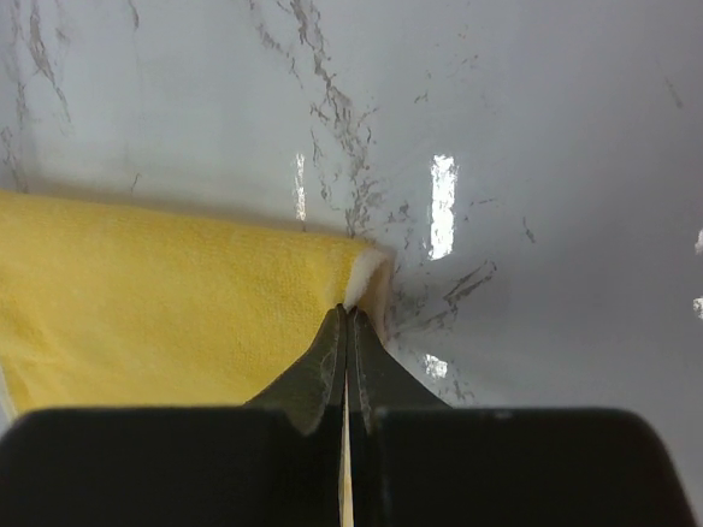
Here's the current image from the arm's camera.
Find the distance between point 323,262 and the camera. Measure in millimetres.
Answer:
151 millimetres
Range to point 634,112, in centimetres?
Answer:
10.2 centimetres
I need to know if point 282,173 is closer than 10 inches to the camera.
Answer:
yes
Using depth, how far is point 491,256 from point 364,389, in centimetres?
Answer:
6.0 centimetres
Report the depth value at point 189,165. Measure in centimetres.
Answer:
18.0 centimetres
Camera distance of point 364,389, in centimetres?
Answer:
8.6 centimetres
